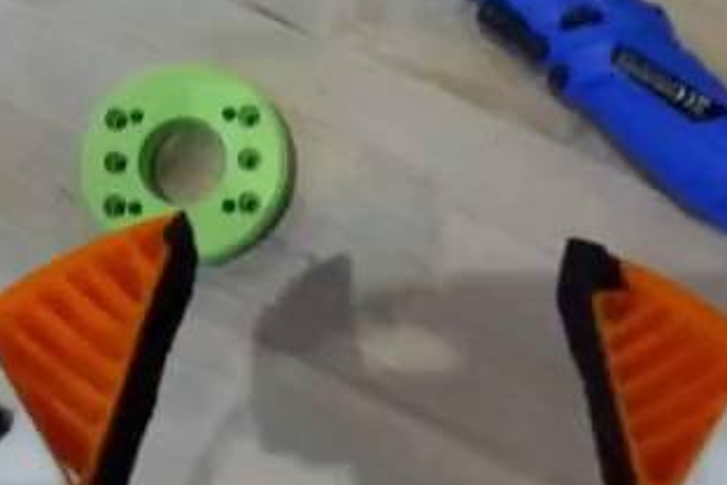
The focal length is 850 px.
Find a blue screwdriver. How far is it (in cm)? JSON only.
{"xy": [606, 43], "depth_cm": 33.8}
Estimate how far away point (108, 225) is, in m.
0.36
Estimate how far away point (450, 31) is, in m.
0.39
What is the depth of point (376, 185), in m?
0.38
